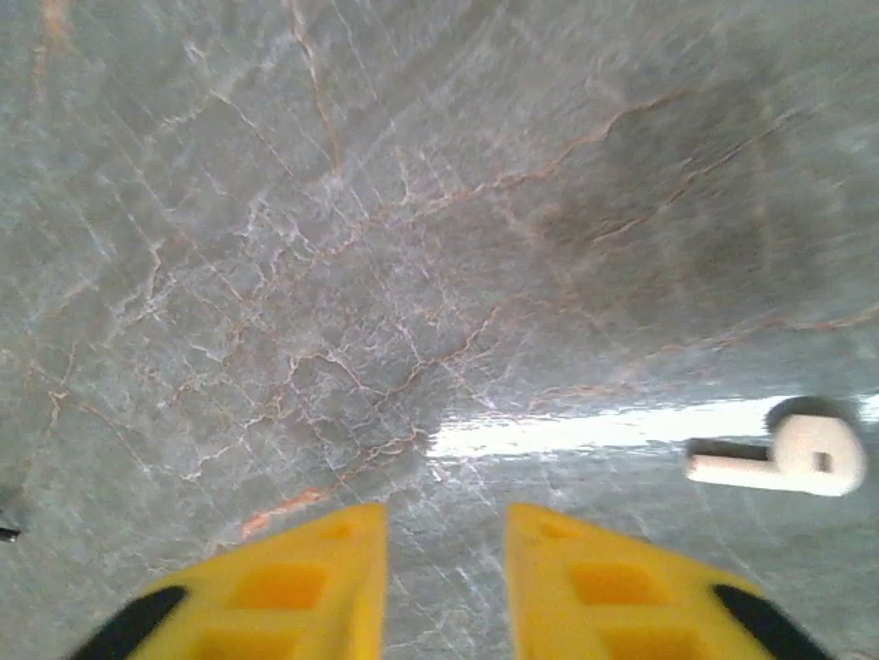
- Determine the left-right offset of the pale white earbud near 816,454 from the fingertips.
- 77 millimetres to the right
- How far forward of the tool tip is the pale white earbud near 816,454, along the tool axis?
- 19 millimetres
